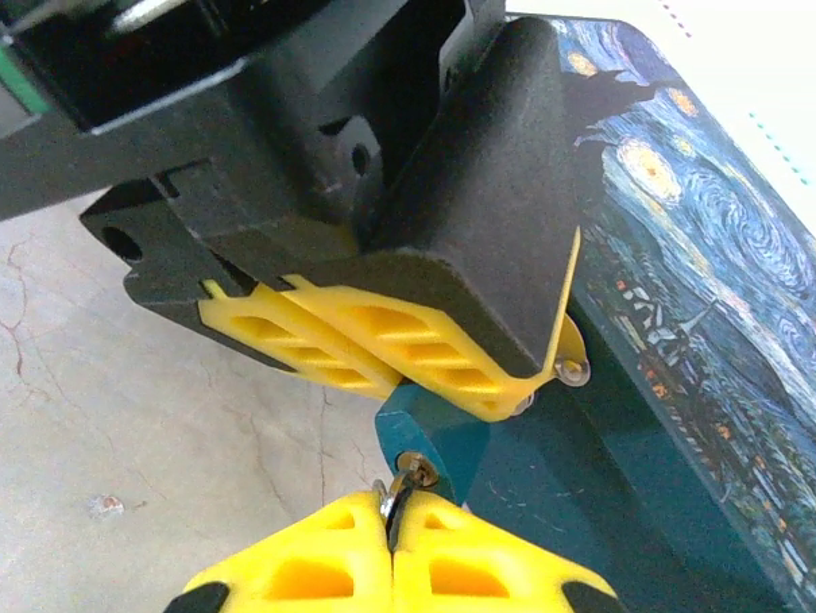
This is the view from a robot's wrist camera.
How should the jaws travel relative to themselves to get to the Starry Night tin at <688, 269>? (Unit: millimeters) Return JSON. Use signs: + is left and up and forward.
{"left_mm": -73, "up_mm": 28, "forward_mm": 55}
